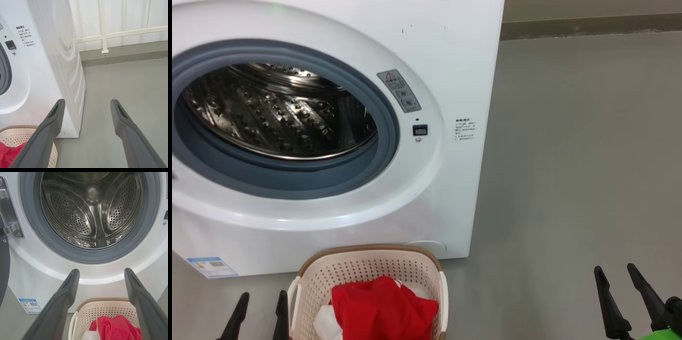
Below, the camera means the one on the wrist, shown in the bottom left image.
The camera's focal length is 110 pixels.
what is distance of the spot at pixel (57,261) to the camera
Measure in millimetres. Roughly 398 mm.
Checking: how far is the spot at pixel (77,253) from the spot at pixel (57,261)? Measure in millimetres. Roughly 73 mm.
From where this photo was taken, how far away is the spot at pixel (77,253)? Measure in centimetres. Roughly 37.9 cm.
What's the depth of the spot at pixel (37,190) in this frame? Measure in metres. Roughly 0.281 m.
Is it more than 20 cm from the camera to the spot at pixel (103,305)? Yes.
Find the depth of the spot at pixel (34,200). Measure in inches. Roughly 11.3 in.
